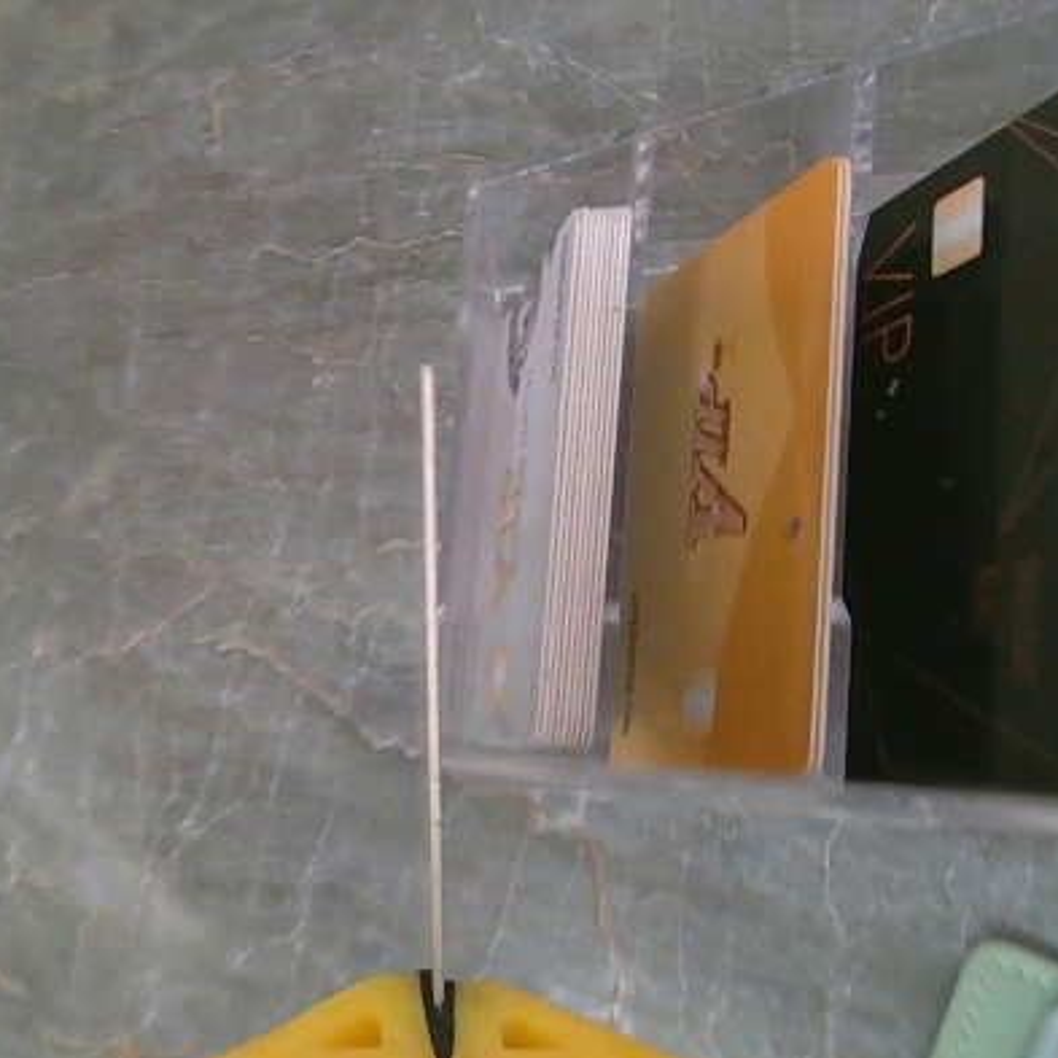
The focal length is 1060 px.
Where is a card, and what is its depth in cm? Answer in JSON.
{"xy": [738, 362], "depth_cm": 15.8}
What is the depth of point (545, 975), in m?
0.20
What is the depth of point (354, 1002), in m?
0.09
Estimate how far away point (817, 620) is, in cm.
13.6
